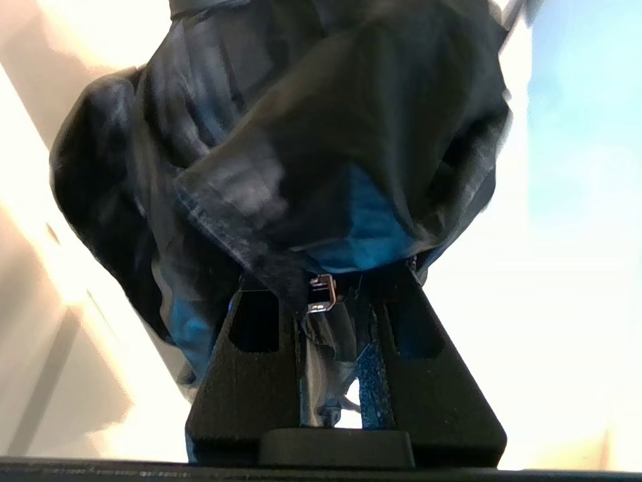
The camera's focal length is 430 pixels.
The camera is separated from the spot at (174,113) by 11.6 centimetres.
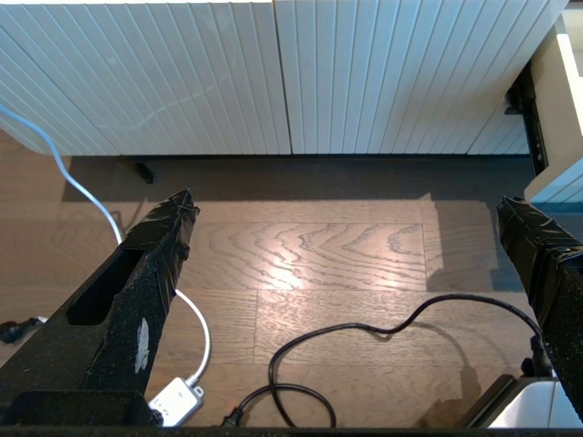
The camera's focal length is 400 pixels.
The camera is separated from the spot at (396,326) by 70.2 centimetres.
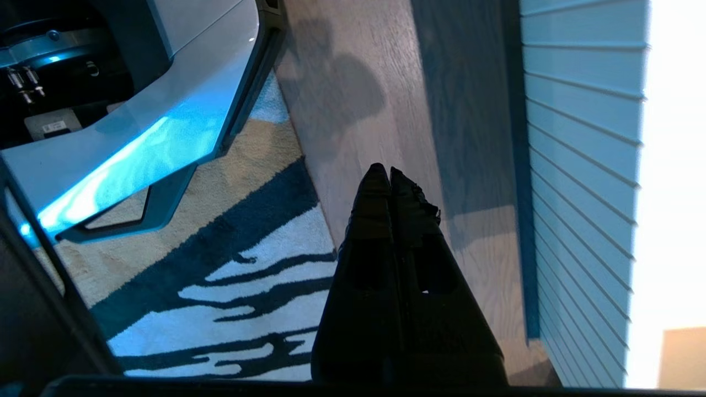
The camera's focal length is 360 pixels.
The camera is separated from the spot at (576,166) by 22.5 centimetres.
